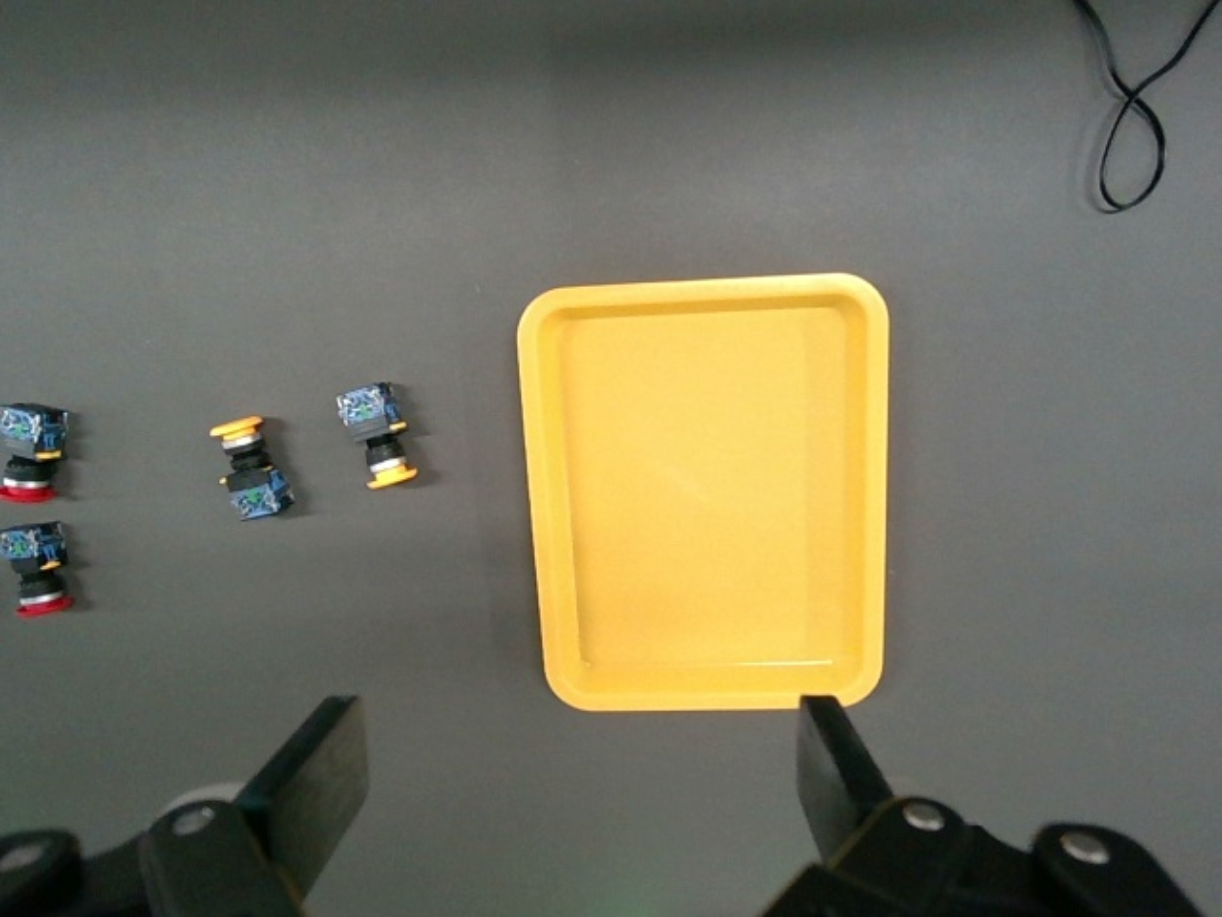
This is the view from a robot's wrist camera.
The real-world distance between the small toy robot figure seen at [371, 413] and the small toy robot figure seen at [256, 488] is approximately 5 in.
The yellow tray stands 1 in high.
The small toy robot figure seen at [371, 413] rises 1 in from the table.
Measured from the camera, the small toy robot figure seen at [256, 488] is 23 in away.
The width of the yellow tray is 10 in.
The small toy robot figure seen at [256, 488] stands 1 in high.
